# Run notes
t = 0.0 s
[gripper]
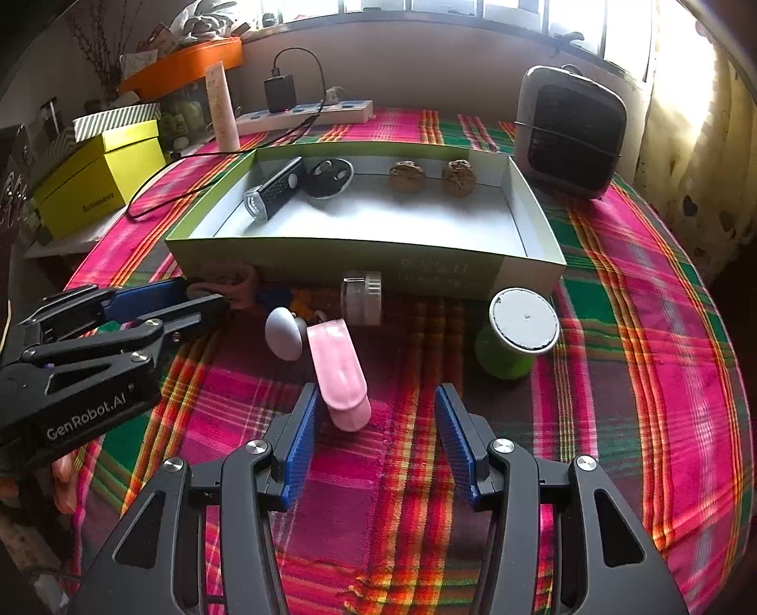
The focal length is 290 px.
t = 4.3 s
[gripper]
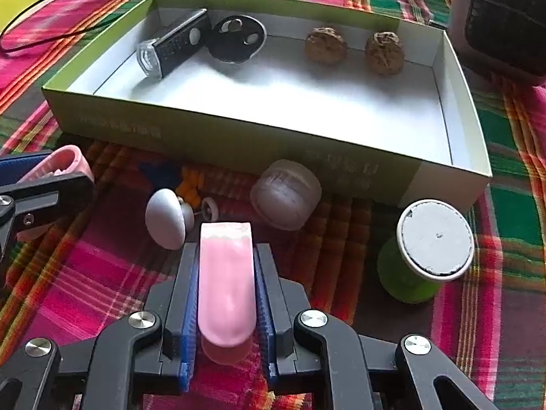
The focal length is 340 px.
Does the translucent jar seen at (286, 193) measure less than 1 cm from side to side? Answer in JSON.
{"result": false}

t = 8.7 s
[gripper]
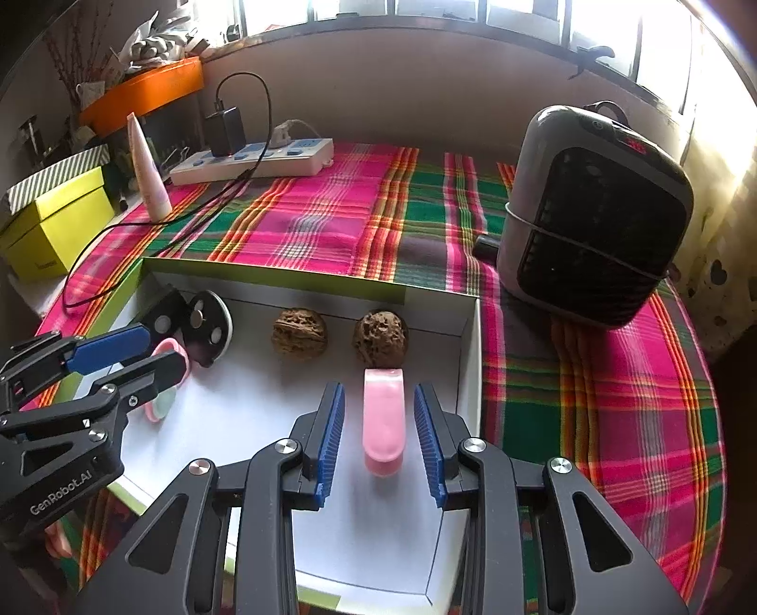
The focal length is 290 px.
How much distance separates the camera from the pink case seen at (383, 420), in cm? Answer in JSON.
{"result_cm": 11.3}

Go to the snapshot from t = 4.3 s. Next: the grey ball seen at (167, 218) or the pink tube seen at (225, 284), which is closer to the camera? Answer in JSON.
{"result": "pink tube"}

